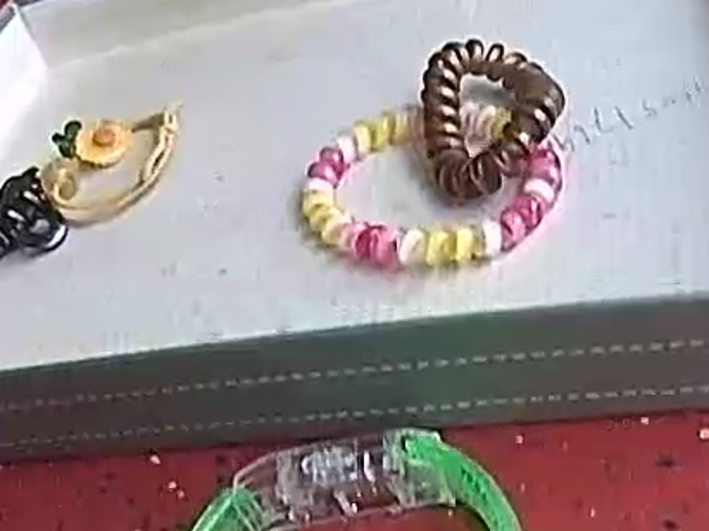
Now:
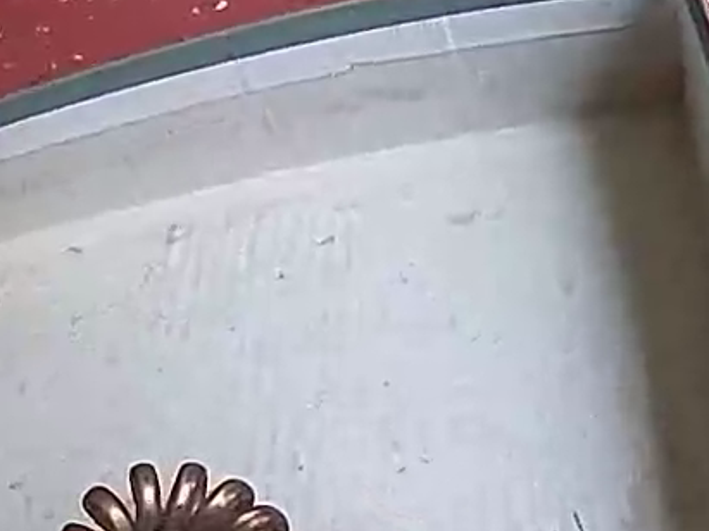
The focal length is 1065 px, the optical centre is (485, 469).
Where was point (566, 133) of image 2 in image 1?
out of view
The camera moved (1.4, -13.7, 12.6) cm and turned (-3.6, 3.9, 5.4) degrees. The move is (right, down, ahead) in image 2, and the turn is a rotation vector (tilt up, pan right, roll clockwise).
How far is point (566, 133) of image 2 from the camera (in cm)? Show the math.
Same point in image 1: out of view, so can't triangulate
Depth by eye ≈ 19.8 cm
